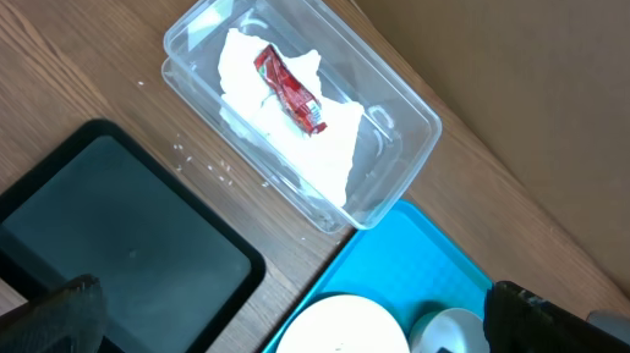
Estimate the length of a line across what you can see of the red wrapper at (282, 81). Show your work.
Actual span ≈ 13.4 cm
Edges: (259, 54), (322, 130)
Span in pixels = √((322 - 259)² + (130 - 54)²) = 99 px
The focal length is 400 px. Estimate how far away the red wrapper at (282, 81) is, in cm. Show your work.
Distance from the camera = focal length × actual span / span in pixels = 400 × 13.4 / 99 = 54.1 cm
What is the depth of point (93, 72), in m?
0.491
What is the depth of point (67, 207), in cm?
44.9
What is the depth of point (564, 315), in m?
0.073
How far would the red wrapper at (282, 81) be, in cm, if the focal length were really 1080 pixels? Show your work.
Distance from the camera = focal length × actual span / span in pixels = 1080 × 13.4 / 99 = 146.2 cm
